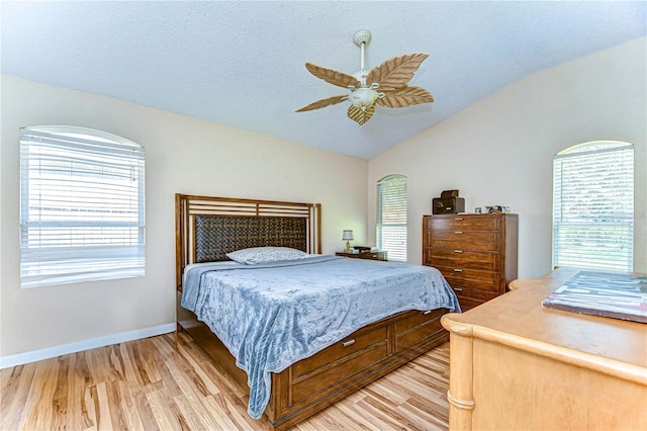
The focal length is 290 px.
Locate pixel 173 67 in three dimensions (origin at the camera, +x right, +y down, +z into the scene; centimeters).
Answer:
(-136, -134, 265)

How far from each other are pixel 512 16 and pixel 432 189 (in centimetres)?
246

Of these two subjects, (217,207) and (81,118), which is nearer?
(81,118)

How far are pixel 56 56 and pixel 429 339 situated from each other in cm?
411

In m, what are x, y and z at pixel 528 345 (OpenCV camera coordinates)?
(0.53, 0.34, 0.76)

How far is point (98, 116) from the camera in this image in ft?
9.77

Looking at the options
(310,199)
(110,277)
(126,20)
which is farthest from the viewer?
(310,199)

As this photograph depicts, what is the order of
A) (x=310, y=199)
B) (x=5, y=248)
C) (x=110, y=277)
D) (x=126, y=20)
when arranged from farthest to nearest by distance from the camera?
(x=310, y=199) > (x=110, y=277) > (x=5, y=248) > (x=126, y=20)

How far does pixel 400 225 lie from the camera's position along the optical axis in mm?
5094

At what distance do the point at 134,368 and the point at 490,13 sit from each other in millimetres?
4317

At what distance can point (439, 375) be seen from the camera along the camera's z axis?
238 centimetres

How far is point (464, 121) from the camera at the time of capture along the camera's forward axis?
4.29m

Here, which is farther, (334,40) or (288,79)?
(288,79)

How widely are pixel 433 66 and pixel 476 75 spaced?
0.75 m

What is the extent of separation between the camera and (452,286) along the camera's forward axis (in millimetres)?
3910

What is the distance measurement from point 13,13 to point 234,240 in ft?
8.62

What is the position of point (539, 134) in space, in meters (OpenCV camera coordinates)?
(2.67, -1.01, 3.62)

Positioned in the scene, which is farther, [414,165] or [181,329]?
[414,165]

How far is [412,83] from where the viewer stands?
332cm

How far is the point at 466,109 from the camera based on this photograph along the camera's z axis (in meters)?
4.27

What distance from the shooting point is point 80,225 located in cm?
287

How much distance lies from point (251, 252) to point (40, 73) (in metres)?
2.52

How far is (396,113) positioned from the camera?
13.4 feet
